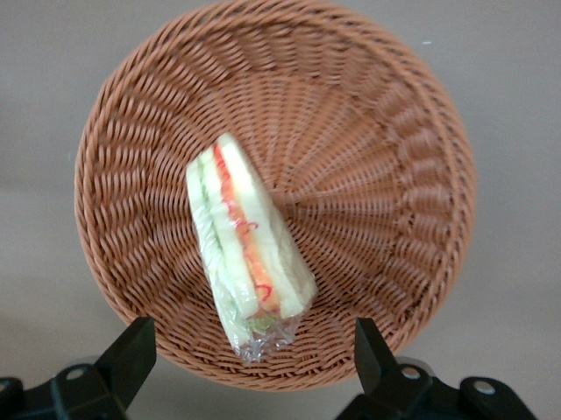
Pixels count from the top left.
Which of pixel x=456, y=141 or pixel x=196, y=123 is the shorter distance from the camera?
Pixel x=456, y=141
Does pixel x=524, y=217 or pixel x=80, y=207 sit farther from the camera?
Pixel x=524, y=217
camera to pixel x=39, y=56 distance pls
28.5 centimeters
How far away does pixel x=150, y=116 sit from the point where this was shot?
26.3 centimeters
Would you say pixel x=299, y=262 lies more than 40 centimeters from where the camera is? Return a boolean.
False
